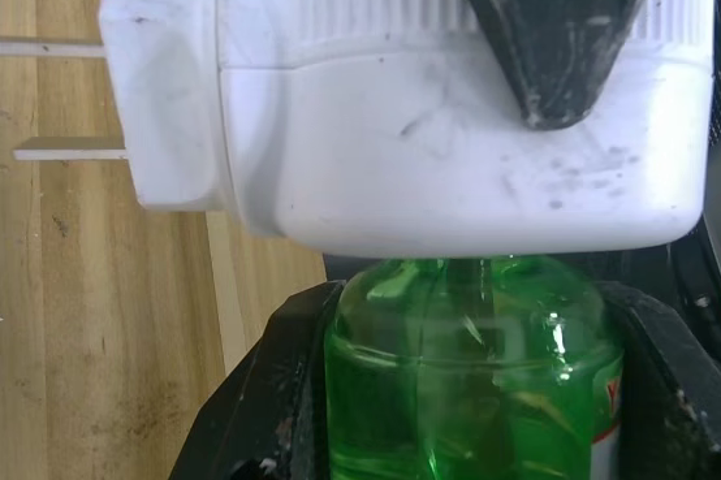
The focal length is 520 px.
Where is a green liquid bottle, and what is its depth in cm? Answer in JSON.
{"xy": [471, 407], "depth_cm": 6.2}
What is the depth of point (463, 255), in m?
0.059
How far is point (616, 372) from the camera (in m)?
0.068
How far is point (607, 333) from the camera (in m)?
0.071
